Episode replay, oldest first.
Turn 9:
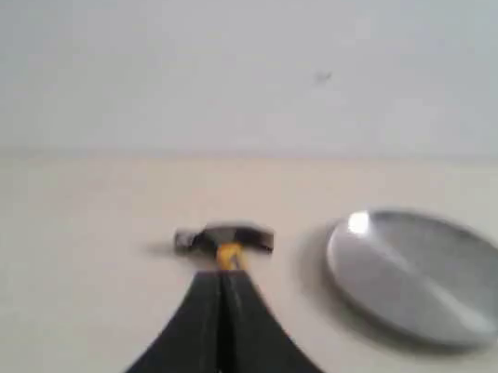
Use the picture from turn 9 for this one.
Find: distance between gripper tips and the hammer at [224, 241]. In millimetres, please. Around 374 mm to the hammer at [224, 241].
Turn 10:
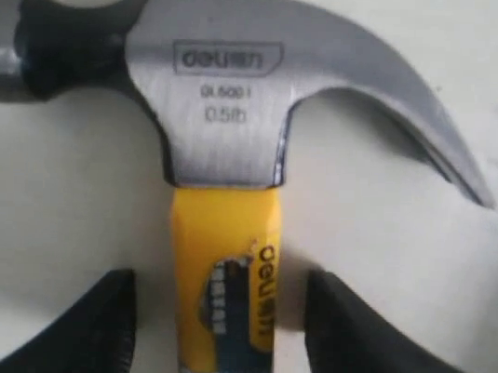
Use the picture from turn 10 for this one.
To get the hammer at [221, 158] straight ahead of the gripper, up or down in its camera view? Looks like up.
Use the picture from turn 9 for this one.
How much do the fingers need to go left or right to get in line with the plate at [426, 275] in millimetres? That's 214 mm right.
